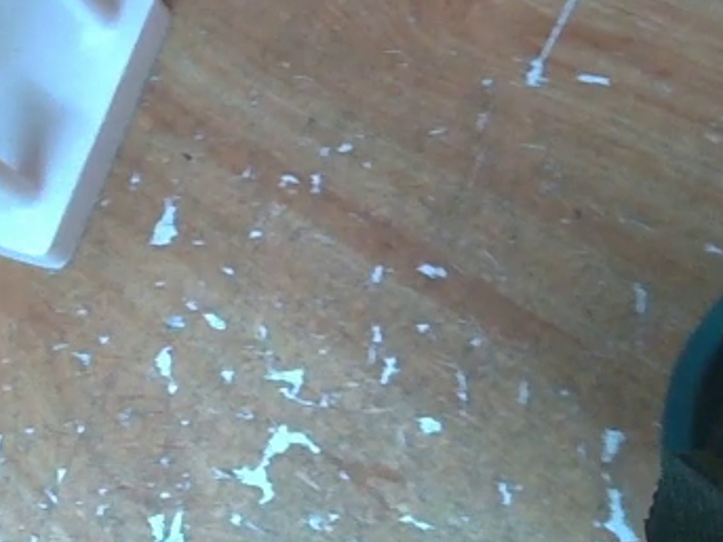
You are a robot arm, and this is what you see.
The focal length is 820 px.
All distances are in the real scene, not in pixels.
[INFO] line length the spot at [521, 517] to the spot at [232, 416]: 9.4 cm
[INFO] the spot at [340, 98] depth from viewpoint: 30.1 cm
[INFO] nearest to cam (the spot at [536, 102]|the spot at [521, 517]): the spot at [521, 517]
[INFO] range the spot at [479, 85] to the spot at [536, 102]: 2.1 cm
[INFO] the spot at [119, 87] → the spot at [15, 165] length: 5.1 cm
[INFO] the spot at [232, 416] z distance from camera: 27.2 cm
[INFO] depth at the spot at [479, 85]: 29.1 cm
